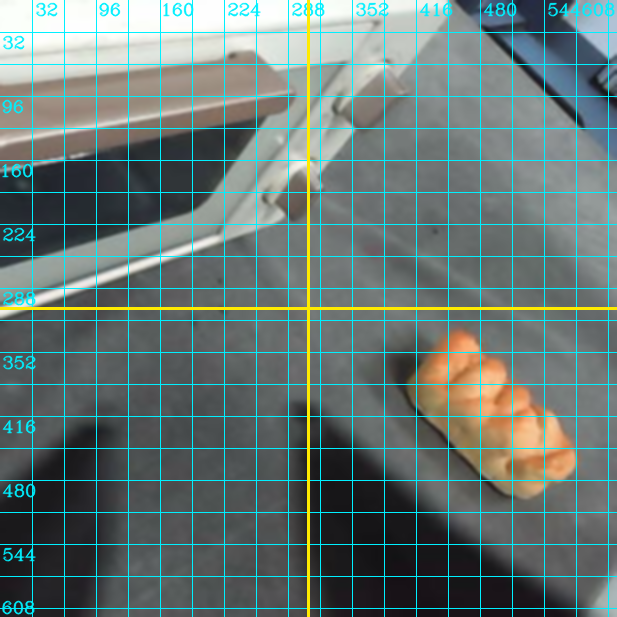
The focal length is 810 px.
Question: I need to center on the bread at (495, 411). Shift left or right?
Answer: right

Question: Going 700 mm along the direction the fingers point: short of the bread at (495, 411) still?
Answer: no

